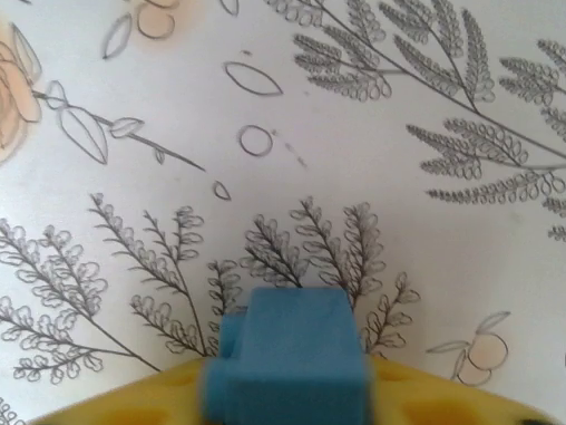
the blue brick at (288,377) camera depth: 0.06 m
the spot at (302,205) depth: 0.09 m
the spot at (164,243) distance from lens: 0.09 m
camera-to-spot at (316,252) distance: 0.09 m
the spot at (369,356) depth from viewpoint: 0.09 m
